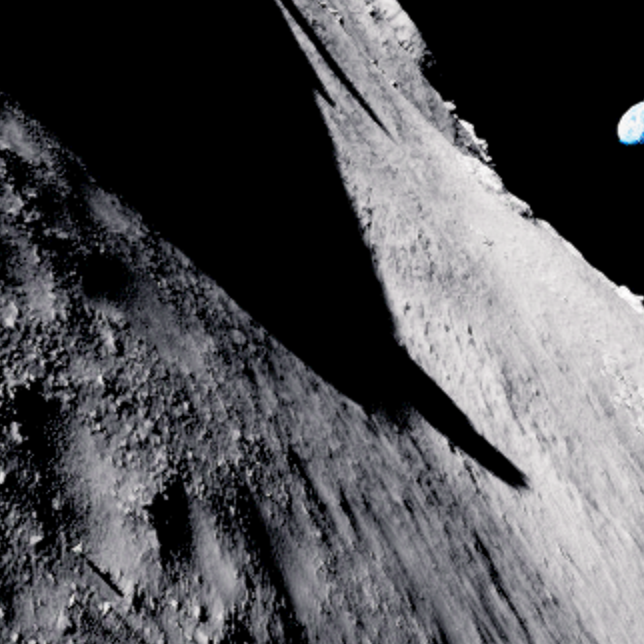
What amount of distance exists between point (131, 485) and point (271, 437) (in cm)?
325

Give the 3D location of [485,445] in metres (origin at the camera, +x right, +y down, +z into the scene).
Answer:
(7.11, 5.38, 28.58)

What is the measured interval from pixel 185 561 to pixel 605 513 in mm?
34894

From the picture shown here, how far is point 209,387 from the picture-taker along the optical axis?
20.0ft

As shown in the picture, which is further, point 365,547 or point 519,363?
point 519,363

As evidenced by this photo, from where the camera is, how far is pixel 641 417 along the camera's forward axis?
5821 cm

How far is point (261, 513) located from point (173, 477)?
121cm

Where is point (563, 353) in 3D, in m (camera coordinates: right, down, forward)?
(21.18, 2.71, 57.46)

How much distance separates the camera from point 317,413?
1013 cm

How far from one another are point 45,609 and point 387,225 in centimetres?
3958

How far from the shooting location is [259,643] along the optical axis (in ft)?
12.6

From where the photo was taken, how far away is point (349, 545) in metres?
6.83

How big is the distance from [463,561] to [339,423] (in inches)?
163

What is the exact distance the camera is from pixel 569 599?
68.9 ft

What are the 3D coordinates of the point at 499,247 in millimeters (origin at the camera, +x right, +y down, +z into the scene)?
(18722, -7992, 68538)

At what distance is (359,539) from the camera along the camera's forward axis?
7.34m

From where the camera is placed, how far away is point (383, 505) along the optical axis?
9.83 meters

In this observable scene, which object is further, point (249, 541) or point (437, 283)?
point (437, 283)

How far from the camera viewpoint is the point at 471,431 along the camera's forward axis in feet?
93.4

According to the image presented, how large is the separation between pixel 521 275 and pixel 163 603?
66580mm

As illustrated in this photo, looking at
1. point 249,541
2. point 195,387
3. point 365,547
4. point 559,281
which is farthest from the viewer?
point 559,281

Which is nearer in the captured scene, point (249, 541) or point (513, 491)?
point (249, 541)

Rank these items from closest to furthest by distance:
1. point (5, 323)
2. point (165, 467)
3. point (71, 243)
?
1. point (5, 323)
2. point (165, 467)
3. point (71, 243)
